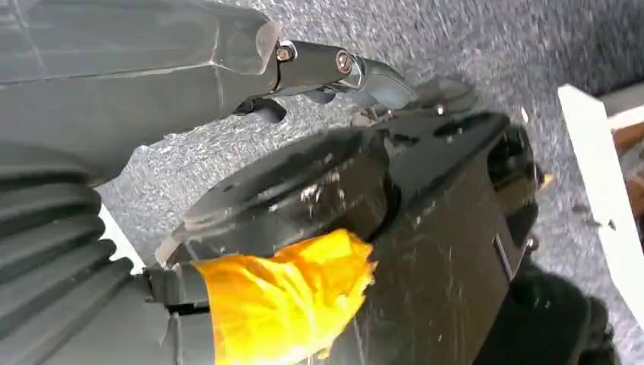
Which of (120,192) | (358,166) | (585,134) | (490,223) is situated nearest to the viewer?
(358,166)

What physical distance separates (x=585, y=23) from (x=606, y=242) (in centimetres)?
35.8

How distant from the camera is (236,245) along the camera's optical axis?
121mm

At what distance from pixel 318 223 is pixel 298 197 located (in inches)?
0.50

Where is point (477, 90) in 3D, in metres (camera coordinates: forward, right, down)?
(0.537, 0.249, -0.155)

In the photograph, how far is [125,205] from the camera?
41.34 inches

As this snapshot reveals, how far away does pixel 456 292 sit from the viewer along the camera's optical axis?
0.515 feet

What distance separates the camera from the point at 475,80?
53.2 centimetres

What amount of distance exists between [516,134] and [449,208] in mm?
106

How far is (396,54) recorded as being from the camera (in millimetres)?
558

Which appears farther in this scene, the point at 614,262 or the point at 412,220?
the point at 614,262

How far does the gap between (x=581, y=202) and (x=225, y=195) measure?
639mm

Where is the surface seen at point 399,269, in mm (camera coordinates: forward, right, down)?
(136, 30, 36)

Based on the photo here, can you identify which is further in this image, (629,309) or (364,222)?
(629,309)

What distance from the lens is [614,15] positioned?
435 millimetres

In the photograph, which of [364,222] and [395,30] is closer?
[364,222]

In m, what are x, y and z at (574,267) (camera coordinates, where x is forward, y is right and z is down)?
(0.608, 0.468, 0.158)

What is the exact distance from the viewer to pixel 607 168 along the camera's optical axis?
420 millimetres

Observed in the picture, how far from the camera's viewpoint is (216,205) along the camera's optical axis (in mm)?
134

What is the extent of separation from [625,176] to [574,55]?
0.631ft

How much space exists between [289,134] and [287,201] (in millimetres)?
607

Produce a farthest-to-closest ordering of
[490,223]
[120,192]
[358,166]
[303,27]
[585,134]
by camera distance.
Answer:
[120,192] > [303,27] > [585,134] > [490,223] > [358,166]

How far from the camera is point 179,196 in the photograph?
0.936m
